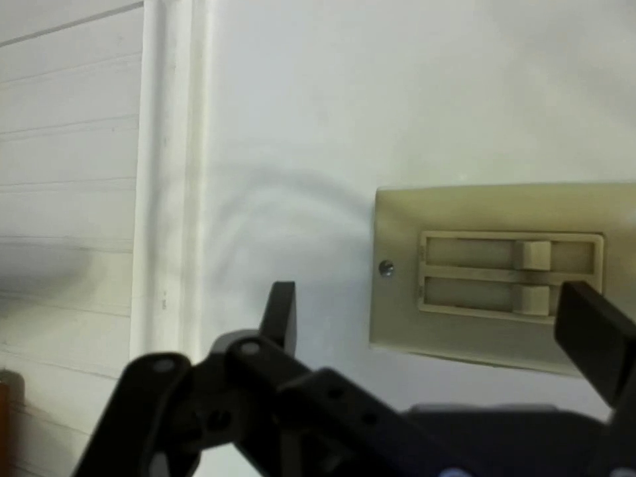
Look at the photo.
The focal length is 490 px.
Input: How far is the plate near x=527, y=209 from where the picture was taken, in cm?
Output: 18.1cm
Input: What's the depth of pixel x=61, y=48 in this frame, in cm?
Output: 37.9cm
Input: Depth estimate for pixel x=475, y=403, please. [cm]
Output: 22.9cm
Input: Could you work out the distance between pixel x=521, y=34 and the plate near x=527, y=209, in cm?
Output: 9.4cm
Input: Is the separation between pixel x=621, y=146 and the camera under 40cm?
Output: yes
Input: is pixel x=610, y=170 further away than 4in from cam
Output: yes
